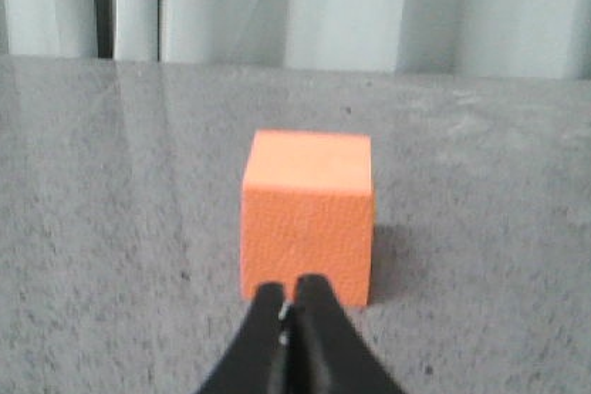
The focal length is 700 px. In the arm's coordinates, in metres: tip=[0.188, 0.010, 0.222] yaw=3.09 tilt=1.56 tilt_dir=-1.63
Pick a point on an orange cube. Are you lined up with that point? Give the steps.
Orange cube: pixel (308, 181)
Spot straight below the gripper: below the image
Error right in the image ≈ 0.006 m
Error up in the image ≈ 0.184 m
Image right, in the arm's axes = (cos(yaw), sin(yaw)) = (cos(3.09), sin(3.09)) = (-0.999, 0.052)
Image up, in the arm's axes = (-sin(yaw), cos(yaw)) = (-0.052, -0.999)
Move = error right × image right + error up × image up = 0.006 × (-0.999, 0.052) + 0.184 × (-0.052, -0.999) = (-0.016, -0.184) m
Target = tip + move = (0.188, 0.010) + (-0.016, -0.184) = (0.172, -0.174) m
Distance to move = √((-0.016)² + (-0.184)²) = 0.185 m
Lined up (within 0.02 m)? 0.185 ≥ 0.02, so no
